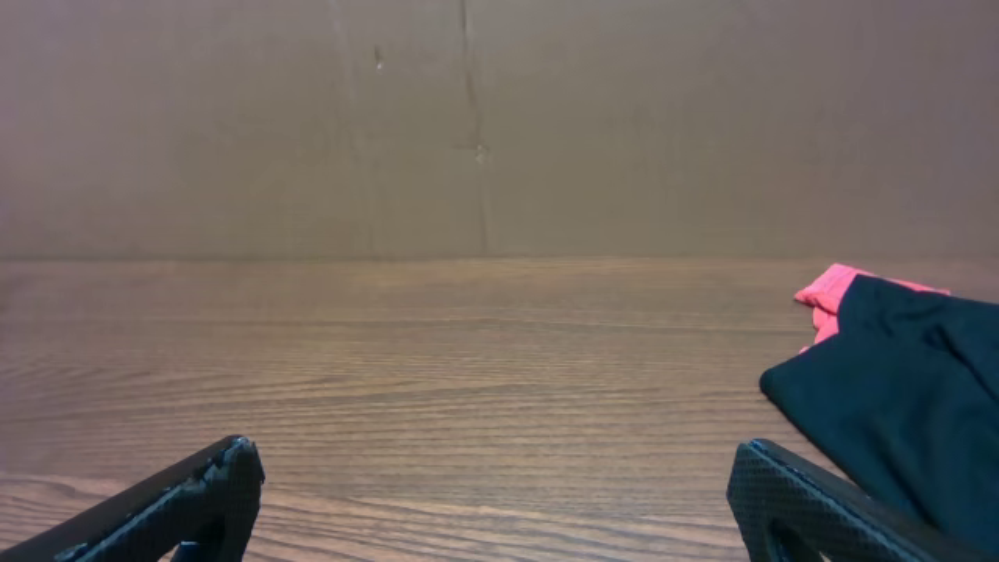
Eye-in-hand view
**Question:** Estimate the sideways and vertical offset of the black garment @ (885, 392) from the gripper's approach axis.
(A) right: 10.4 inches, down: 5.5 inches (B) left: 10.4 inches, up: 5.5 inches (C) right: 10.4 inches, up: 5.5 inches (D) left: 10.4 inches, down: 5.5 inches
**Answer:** (A) right: 10.4 inches, down: 5.5 inches

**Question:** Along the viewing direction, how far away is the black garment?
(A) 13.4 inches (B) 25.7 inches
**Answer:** (A) 13.4 inches

